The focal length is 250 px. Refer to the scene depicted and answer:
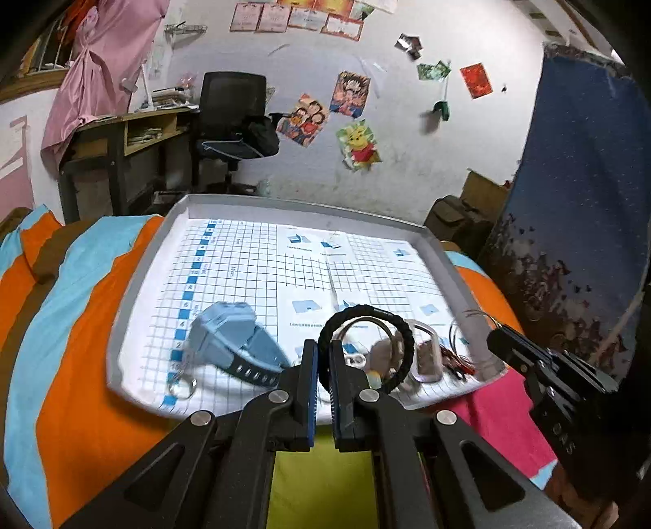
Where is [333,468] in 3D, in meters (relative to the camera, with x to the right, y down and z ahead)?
(0.009, 0.143, 0.156)

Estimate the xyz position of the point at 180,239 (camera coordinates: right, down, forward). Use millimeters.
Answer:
(-159, -49, 246)

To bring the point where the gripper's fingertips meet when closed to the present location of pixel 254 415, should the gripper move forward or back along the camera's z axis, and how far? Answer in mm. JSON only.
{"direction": "back", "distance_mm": 68}

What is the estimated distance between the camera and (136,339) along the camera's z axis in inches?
6.04

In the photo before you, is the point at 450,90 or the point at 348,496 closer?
the point at 348,496

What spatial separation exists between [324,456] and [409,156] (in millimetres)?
2230

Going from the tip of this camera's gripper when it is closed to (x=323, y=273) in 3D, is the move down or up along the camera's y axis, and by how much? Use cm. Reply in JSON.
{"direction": "up", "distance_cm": 4.5}

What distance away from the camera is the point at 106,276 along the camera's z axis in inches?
10.24

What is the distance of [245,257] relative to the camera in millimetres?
257

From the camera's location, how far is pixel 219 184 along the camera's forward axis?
1.715m

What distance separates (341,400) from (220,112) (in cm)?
170.1

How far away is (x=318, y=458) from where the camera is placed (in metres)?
0.156

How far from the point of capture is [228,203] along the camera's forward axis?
0.289 m

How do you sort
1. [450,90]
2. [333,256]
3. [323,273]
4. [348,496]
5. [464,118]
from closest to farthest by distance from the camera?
[348,496] → [323,273] → [333,256] → [450,90] → [464,118]

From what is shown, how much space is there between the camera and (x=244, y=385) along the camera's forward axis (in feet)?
0.551

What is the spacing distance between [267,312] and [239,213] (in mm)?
153

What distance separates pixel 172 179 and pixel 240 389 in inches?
82.92

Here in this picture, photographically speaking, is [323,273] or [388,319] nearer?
[388,319]

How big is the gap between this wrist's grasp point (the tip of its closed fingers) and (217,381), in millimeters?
91

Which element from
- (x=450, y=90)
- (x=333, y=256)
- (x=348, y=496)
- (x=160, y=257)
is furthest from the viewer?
(x=450, y=90)

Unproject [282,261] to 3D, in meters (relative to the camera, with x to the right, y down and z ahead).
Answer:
(-0.042, -0.024, 0.268)

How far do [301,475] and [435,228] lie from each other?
4.413 ft

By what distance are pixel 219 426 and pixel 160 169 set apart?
214.4 centimetres

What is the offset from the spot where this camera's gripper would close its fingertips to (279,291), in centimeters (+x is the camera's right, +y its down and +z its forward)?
(-4.0, -2.7, 10.6)

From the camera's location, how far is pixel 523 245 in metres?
0.786

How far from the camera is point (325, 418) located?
0.143 m

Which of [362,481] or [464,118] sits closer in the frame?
[362,481]
